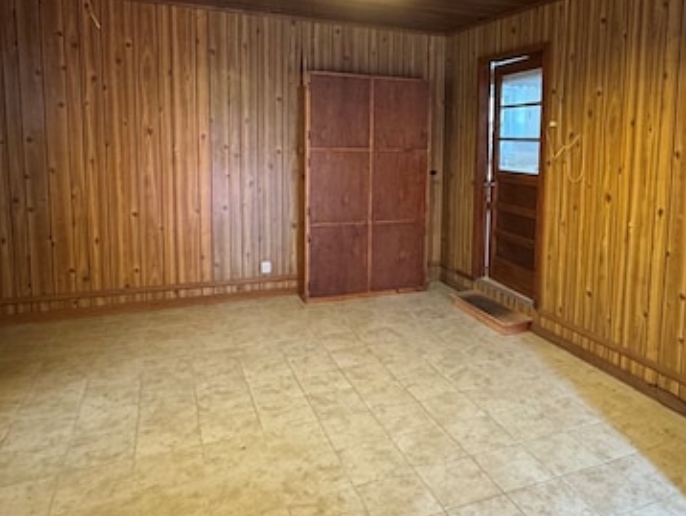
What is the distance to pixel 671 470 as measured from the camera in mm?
2459

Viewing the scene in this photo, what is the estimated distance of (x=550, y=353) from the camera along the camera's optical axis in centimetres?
379

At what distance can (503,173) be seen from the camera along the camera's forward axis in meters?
4.58

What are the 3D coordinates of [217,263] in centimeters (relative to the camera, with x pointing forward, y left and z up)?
(503, 108, -2)

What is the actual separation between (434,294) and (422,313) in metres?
0.60

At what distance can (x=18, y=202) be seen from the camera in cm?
453

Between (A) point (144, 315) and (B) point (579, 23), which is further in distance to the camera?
(A) point (144, 315)

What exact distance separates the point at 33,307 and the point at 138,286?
2.46 ft

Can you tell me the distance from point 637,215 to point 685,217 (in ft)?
1.12

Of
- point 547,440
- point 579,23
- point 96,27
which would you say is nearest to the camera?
point 547,440

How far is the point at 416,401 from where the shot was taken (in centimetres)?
317

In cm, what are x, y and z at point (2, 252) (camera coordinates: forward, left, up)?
(455, 257, 9)

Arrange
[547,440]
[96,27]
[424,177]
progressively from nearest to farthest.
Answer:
[547,440] → [96,27] → [424,177]

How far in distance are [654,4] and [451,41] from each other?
2544 millimetres

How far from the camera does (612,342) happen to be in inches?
135

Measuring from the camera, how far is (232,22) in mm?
4606

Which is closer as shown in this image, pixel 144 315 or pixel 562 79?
pixel 562 79

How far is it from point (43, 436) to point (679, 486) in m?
3.02

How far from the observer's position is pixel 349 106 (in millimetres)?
4807

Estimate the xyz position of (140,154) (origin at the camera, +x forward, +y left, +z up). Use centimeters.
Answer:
(467, 165, 90)

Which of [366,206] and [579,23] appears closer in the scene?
[579,23]

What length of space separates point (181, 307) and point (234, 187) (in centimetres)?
114

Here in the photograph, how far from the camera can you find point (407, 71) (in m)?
5.19
